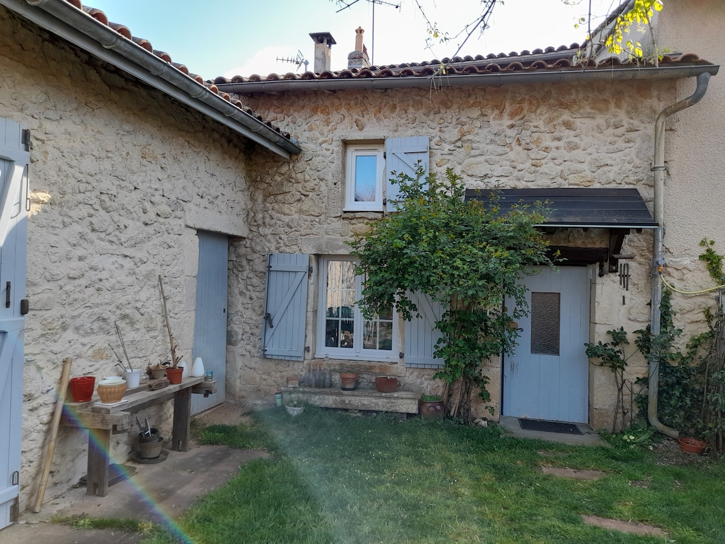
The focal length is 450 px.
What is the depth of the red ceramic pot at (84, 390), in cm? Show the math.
Edge pixels: (82, 376), (82, 402)
True size ≈ 19.3 cm
Size in the image = 402 - 376 = 26 px
Depth = focal length * true size / size in the image = 450 * 19.3 / 26 = 334.0 cm
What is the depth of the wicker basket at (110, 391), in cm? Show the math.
Edge pixels: (97, 389), (126, 389)
True size ≈ 21.3 cm
Size in the image = 126 - 97 = 29 px
Depth = focal length * true size / size in the image = 450 * 21.3 / 29 = 330.5 cm
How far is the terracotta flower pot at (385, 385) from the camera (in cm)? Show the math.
Edge pixels: (375, 384), (397, 384)
True size ≈ 27.2 cm
Size in the image = 397 - 375 = 22 px
Depth = focal length * true size / size in the image = 450 * 27.2 / 22 = 556.4 cm
